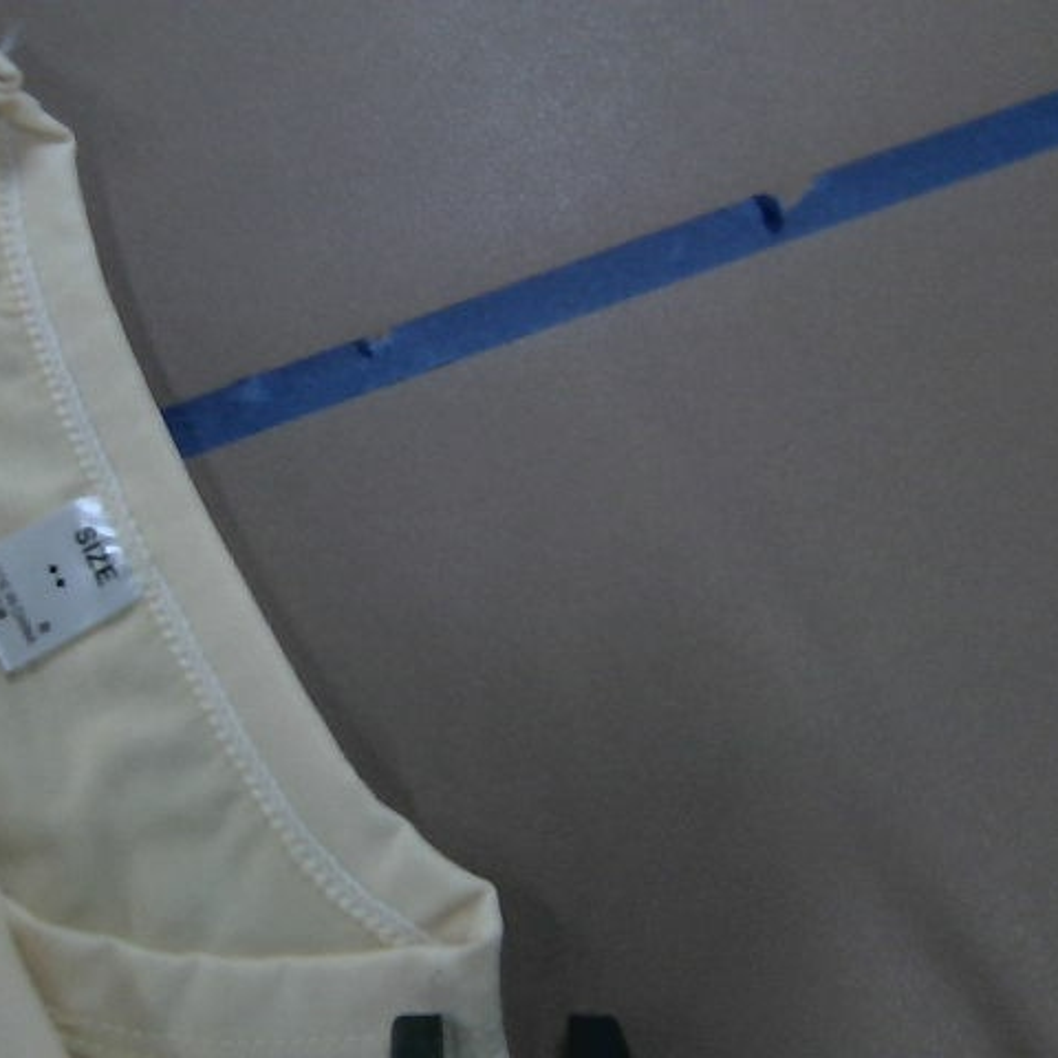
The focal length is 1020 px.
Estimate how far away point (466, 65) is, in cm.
18.9
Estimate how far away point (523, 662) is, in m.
0.167
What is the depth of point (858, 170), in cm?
18.1
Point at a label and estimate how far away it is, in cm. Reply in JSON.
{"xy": [54, 578], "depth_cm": 17.1}
